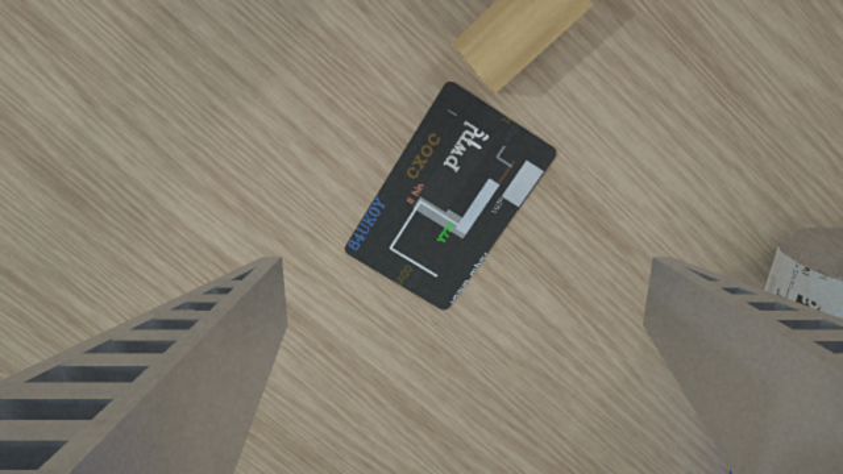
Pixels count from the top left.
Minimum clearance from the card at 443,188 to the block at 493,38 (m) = 0.005
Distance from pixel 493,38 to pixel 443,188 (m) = 0.063
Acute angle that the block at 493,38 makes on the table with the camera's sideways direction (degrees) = 43
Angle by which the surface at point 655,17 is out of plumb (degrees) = 90
